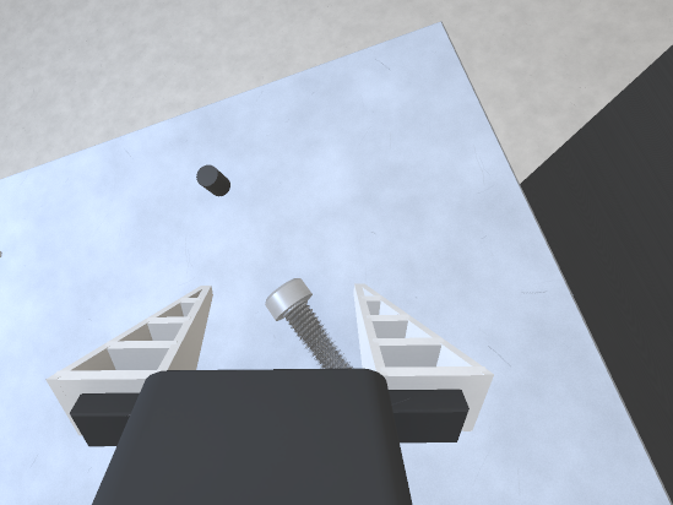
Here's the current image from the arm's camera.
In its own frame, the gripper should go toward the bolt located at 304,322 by 1cm to the right and 9cm down.
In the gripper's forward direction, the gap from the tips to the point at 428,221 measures 12cm.
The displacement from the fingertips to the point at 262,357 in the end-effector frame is 2cm to the left, 13cm down and 7cm forward.
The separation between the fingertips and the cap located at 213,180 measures 16cm.
